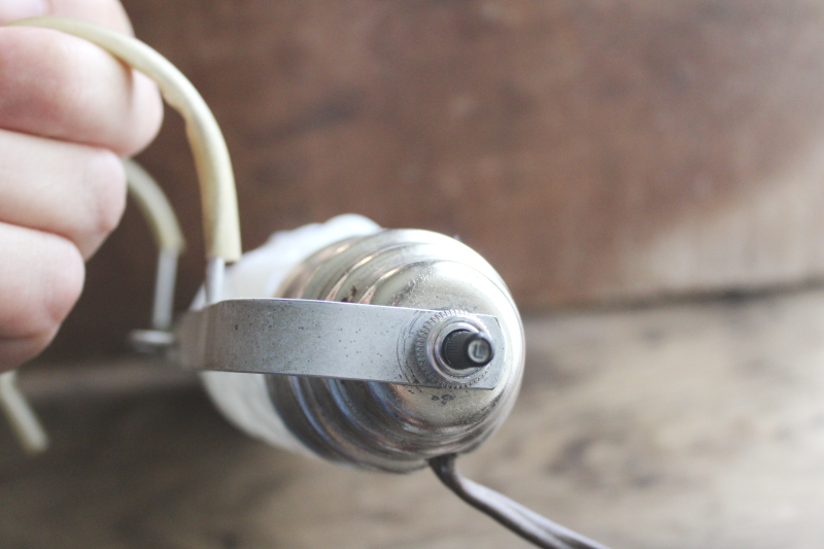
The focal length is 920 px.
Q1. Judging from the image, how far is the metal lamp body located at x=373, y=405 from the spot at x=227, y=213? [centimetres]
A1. It's about 6.3 cm.

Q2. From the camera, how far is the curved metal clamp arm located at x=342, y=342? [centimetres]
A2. About 18.5 cm.

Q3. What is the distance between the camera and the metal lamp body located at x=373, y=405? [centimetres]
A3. About 20.0 cm.

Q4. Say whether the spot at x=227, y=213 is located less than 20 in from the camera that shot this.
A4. Yep.

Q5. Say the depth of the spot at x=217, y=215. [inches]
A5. The depth is 8.9 in.

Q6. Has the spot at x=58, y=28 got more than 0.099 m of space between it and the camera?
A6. Yep.

